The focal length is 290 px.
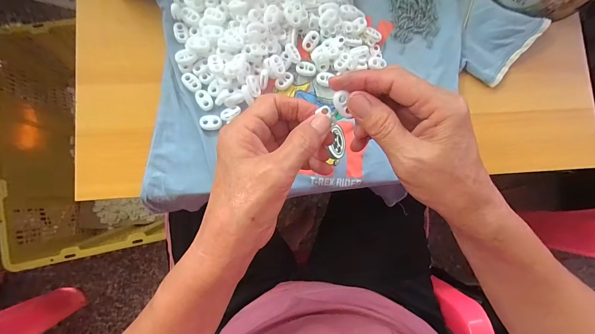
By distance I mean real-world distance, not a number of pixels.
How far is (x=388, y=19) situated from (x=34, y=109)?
2.571 ft

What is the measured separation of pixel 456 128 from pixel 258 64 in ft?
0.69

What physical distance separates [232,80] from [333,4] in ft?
0.45

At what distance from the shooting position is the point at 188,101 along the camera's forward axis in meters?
0.30

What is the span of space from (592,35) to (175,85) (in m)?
0.90

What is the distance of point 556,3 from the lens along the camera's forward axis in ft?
1.09

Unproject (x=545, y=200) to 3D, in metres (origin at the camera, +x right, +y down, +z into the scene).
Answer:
(0.804, 0.108, 0.935)

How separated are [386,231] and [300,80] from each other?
0.908ft

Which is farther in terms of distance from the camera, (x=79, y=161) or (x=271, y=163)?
(x=79, y=161)

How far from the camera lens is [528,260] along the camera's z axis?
0.708 feet

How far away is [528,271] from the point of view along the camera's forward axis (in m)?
0.22

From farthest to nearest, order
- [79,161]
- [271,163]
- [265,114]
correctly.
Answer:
[79,161], [265,114], [271,163]

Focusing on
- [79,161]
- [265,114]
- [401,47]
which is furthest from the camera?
[401,47]

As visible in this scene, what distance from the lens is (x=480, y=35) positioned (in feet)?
1.13

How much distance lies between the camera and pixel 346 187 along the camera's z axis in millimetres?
316

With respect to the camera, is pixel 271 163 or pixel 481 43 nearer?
pixel 271 163

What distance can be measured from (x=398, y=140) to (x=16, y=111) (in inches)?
31.05

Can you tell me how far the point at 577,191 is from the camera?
108.6cm

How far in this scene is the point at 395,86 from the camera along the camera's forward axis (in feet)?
0.65

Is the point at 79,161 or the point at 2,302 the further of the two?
the point at 2,302

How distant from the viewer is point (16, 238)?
1.819 feet

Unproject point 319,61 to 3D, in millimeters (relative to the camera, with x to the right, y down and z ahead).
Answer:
(25, -116, 317)

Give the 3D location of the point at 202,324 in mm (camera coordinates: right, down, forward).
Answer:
(-73, 122, 222)
